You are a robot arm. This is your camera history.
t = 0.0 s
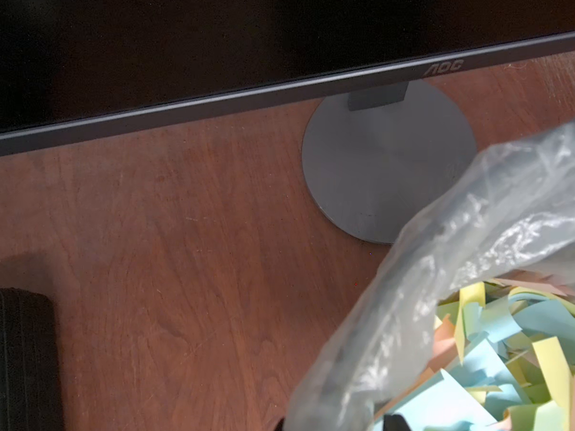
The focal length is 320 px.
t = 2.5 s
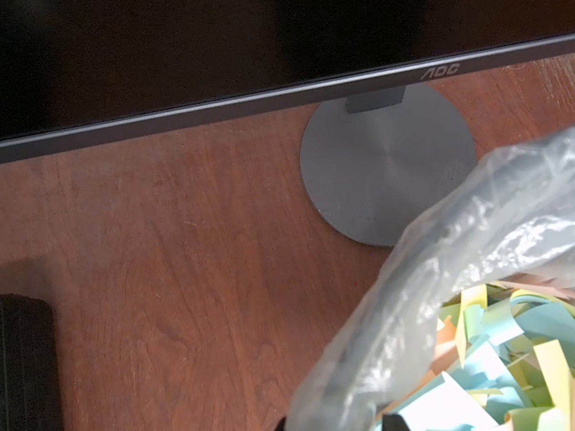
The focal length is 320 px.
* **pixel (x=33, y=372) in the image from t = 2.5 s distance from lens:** 321 mm
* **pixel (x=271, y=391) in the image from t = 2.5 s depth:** 304 mm
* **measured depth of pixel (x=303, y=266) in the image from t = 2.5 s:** 332 mm
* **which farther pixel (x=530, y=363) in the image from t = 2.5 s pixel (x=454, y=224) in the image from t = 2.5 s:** Pixel (x=530, y=363) in the image from t = 2.5 s
